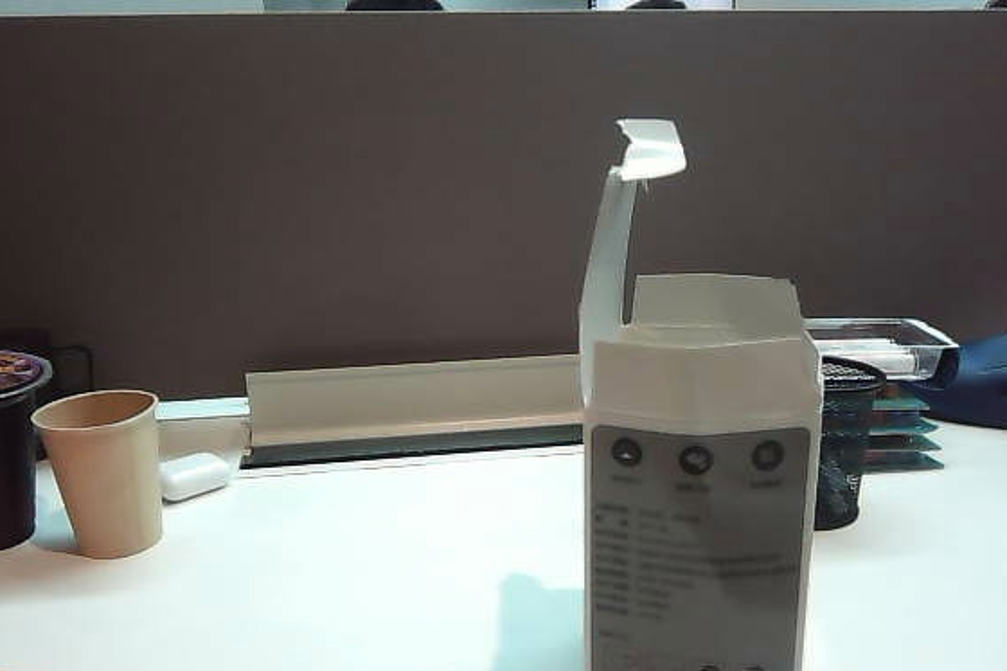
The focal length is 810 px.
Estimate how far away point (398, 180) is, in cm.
71.4
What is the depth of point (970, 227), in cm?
80.3
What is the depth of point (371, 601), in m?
0.473
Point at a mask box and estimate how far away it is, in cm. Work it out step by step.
Location: (705, 542)
Edges: (585, 468), (815, 468)
Apparent size = 815 − 585 = 230 px
Actual size ≈ 7.6 cm
Distance from the camera = focal length × actual size / apparent size = 810 × 7.6 / 230 = 26.8 cm
